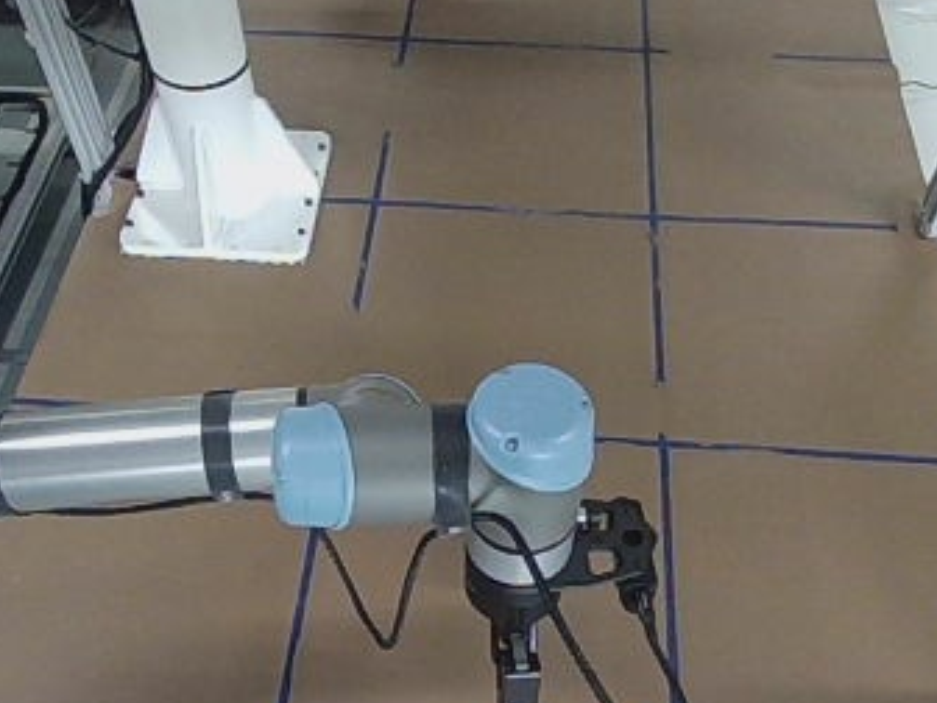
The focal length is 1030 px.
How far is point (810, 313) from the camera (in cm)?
136.2
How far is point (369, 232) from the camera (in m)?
1.443
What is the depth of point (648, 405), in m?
1.273
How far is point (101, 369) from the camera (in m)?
1.301
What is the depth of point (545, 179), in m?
1.514
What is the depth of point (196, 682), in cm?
106.1
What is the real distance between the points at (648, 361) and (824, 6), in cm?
89.4
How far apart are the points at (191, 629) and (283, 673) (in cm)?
11.5
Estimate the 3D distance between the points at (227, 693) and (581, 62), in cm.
117.2
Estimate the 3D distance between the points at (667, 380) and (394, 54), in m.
0.790
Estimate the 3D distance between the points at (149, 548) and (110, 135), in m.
0.619
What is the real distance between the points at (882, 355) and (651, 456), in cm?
34.7
